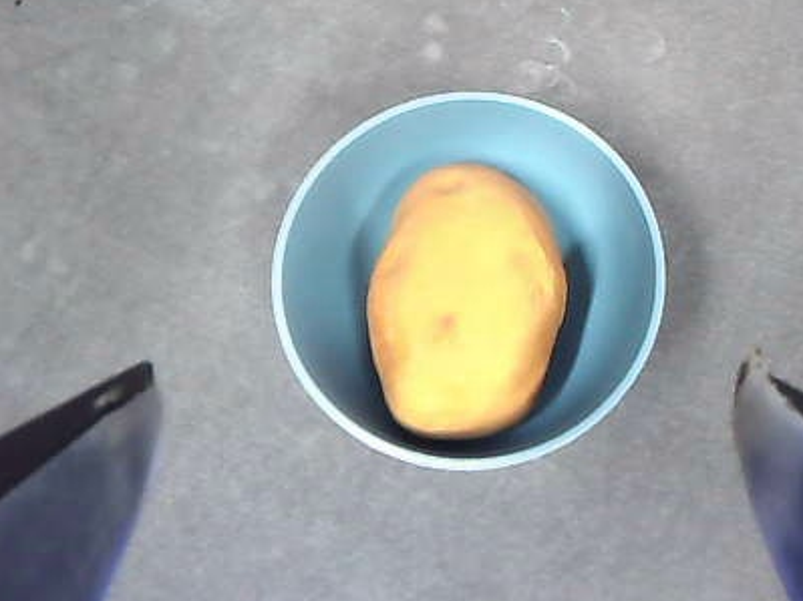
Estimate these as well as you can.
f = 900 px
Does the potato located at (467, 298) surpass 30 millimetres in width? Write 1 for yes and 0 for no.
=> 1
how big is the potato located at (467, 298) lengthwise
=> 88 millimetres.
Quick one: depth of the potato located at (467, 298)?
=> 273 millimetres.
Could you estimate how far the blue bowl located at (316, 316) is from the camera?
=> 295 millimetres.
